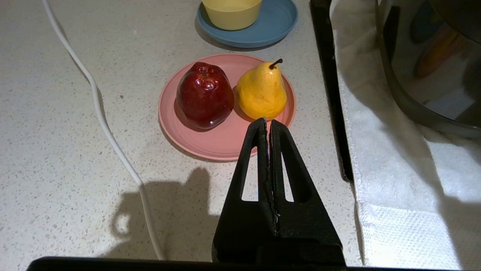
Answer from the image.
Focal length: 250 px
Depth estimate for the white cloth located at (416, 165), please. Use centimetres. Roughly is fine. 31 cm
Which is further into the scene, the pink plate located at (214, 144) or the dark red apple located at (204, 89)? the pink plate
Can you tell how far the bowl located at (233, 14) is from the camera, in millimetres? 432 mm
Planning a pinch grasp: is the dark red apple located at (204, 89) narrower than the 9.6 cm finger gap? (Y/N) Y
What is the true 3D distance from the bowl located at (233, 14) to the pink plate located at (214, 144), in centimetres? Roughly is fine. 25 cm
